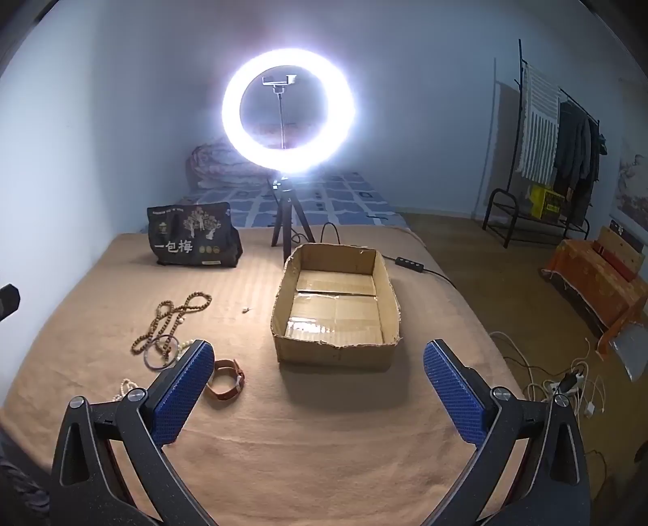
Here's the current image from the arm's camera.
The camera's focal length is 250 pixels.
Judging by eye, the spot at (x=319, y=235) is 0.702 m from the camera.
In the depth comparison of the spot at (x=141, y=371) and the spot at (x=161, y=140), the closer one is the spot at (x=141, y=371).
The camera is separated from the spot at (x=215, y=303) by 0.440 m.
Relative to the camera, the spot at (x=184, y=138) is deeper than the spot at (x=228, y=106) by 0.642 m.
